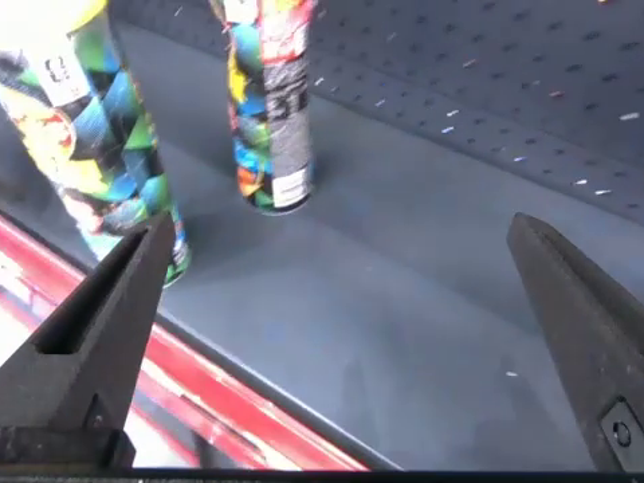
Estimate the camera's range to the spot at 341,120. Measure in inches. 18.1 in
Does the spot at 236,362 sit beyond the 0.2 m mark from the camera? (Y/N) Y
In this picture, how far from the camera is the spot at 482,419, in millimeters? 283 mm
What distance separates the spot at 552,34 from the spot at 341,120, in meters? 0.199 m
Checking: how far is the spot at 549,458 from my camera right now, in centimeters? 27.1 cm
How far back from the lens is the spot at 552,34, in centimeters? 33.1 cm
